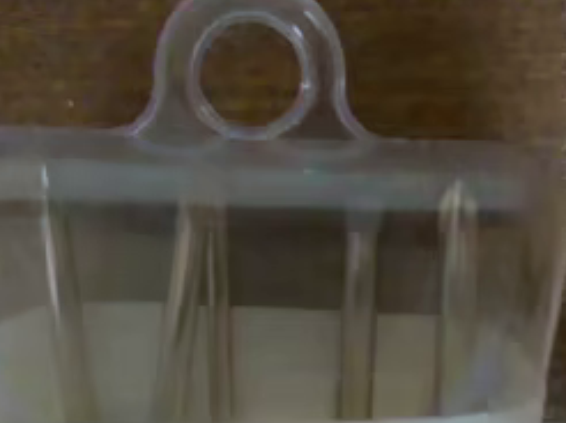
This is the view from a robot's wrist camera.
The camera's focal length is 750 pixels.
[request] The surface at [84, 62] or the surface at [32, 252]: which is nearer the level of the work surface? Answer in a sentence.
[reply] Of the surface at [84, 62] and the surface at [32, 252], the surface at [84, 62] is lower.
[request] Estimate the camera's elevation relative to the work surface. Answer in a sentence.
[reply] The lens's height over the work surface is 10.6 centimeters.
